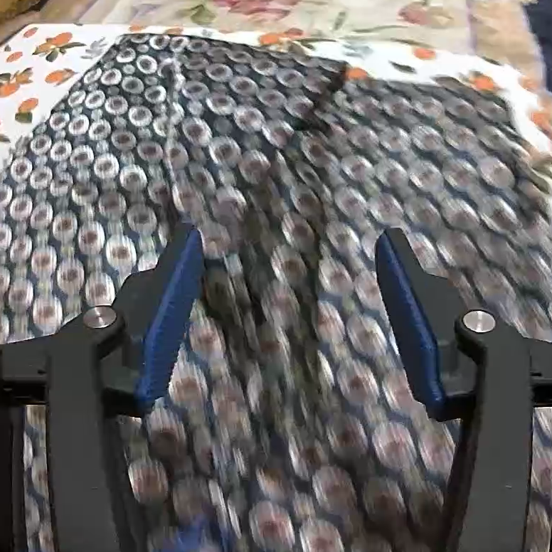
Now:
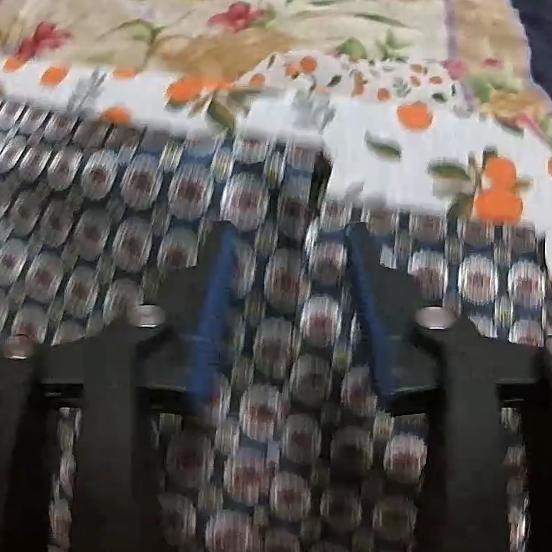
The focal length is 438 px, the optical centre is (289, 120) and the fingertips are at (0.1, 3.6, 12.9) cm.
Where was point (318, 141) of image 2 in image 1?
[361, 64]
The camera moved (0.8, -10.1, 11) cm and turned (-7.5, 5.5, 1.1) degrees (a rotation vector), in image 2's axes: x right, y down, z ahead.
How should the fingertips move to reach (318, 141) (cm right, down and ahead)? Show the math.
Same point in image 1: (361, 64)
Lens distortion: small
With the camera's turn undone = (361, 64) rotated by (7.5, -5.5, -1.1) degrees = (318, 4)
Parallax in y = 4 - 141 = -137 px
Pixels from centre = 4 - 120 = -116 px
Depth = (focal length · move down - pixels from centre · move ahead) / parallax = (438 · (-10.1) - (-116) · 11) / (-137) = (-4423.8 - (-1276)) / (-137) = -3147.8 / (-137) = 23.0 cm
Right of the camera = (x - centre x) · depth / focal length = (318 - 289) · 23.0 / 438 = 1.5 cm
Down from the camera = (y - centre y) · depth / focal length = (141 - 120) · 23.0 / 438 = 1.1 cm
From the fingertips = (right, down, depth) - fingertips = (1.5, 1.1, 23.0) - (0.1, 3.6, 12.9) = (1.4, -2.5, 10.1) cm
Between the fingers? no
